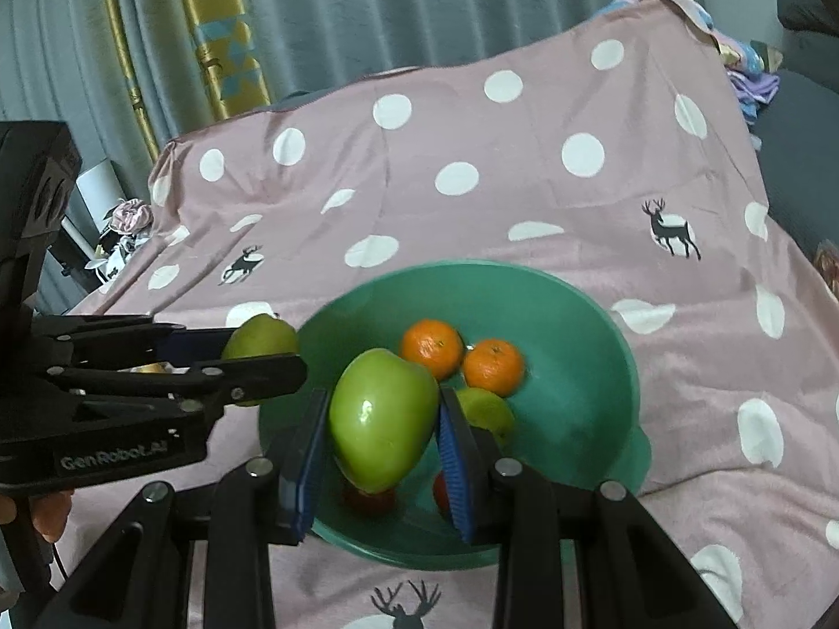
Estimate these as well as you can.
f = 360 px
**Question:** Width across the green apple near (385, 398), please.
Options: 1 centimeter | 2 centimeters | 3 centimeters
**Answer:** 3 centimeters

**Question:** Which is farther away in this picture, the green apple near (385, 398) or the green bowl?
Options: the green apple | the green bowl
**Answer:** the green bowl

